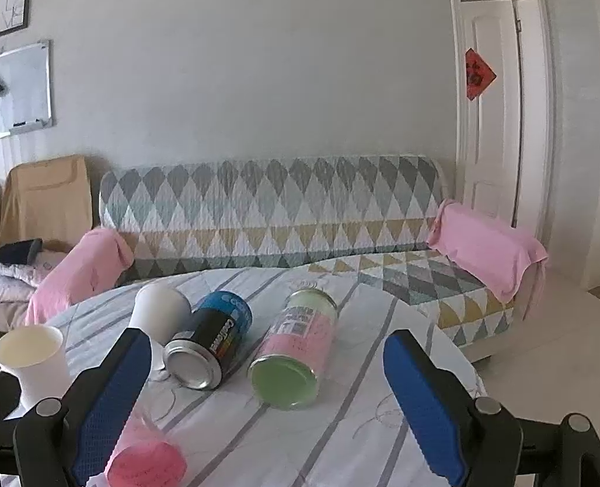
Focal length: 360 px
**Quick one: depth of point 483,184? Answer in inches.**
Approximately 99.5 in.

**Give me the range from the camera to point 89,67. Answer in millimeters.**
Approximately 1261 mm.

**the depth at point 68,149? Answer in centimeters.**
Approximately 135.3 cm.

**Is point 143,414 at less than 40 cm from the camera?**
Yes.

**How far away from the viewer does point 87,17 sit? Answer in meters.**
Approximately 1.181 m.

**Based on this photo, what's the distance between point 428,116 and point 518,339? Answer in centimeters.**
Approximately 121.7 cm.

